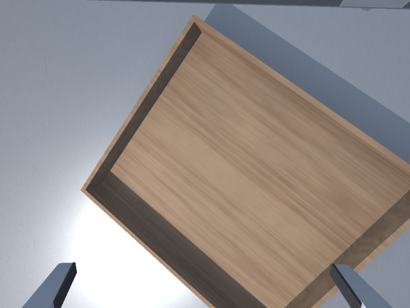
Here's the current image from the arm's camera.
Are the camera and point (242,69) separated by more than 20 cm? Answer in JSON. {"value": true}
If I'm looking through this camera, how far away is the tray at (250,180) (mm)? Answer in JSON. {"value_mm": 334}
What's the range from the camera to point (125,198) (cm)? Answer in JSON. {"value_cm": 37.2}
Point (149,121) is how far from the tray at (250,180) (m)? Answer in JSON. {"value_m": 0.147}
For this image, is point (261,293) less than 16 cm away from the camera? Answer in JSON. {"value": false}
